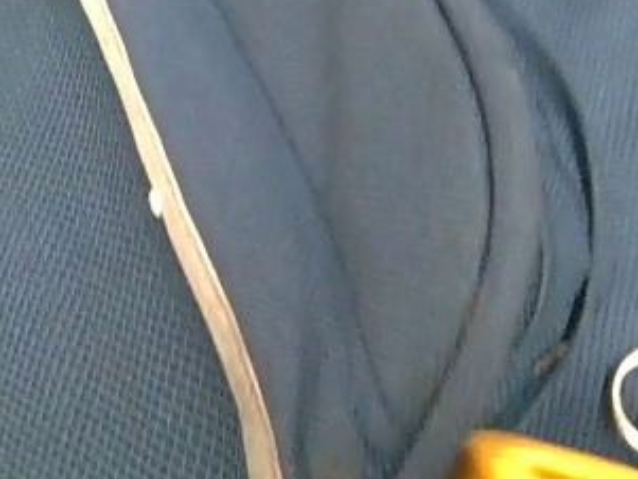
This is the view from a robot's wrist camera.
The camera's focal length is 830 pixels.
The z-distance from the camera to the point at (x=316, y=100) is 13cm.
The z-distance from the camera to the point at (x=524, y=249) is 11cm.
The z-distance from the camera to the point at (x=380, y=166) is 12cm.
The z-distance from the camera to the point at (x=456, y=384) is 11cm.
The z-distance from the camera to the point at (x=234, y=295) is 12cm.
